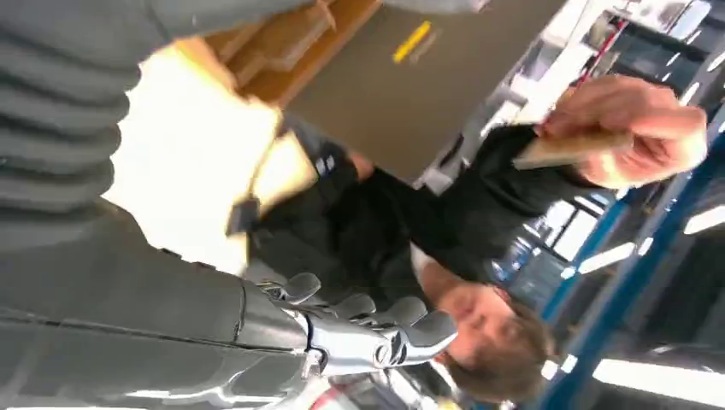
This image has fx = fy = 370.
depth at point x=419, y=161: 41 centimetres
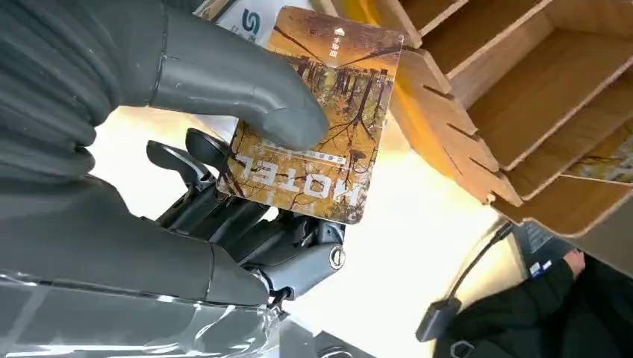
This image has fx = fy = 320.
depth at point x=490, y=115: 20 centimetres
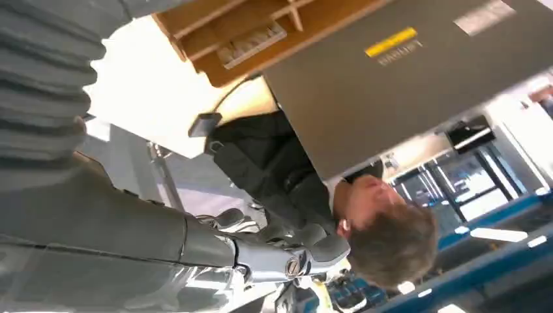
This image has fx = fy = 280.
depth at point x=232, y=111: 61 centimetres
